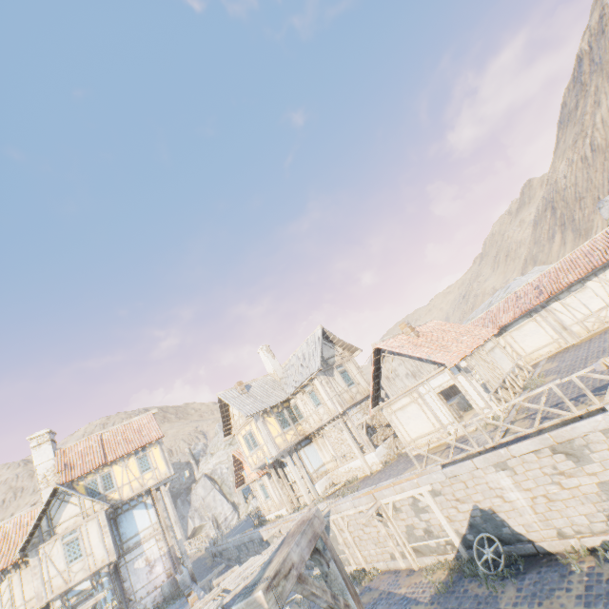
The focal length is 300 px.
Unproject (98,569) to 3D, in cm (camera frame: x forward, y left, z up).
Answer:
(1931, 1307, -1681)

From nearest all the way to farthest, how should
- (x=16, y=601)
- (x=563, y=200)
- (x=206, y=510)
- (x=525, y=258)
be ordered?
(x=16, y=601), (x=206, y=510), (x=563, y=200), (x=525, y=258)

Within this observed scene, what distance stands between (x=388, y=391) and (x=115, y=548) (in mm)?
20804

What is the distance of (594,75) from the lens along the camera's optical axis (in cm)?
5778

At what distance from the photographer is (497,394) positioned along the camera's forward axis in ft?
45.3

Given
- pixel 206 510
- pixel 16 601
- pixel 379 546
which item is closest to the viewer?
pixel 379 546

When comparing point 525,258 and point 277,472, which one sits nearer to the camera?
point 277,472

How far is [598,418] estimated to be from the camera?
8.62 m

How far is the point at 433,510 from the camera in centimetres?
1266

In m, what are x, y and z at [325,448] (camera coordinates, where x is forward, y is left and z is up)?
(22.36, -1.57, -10.59)

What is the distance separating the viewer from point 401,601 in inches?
478

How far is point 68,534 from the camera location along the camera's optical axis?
19.7 metres

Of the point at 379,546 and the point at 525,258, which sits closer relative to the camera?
the point at 379,546

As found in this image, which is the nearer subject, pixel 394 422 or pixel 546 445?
pixel 546 445

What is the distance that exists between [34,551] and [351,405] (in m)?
21.7

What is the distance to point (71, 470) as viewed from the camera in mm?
21953

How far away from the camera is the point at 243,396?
23328 mm

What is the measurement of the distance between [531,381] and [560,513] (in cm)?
712

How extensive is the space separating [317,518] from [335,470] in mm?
20938

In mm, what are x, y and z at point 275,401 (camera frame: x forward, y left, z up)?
(22844, 2177, -7246)

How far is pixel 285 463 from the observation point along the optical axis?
2350cm

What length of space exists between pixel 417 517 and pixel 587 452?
294 inches

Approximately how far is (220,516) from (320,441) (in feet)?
138
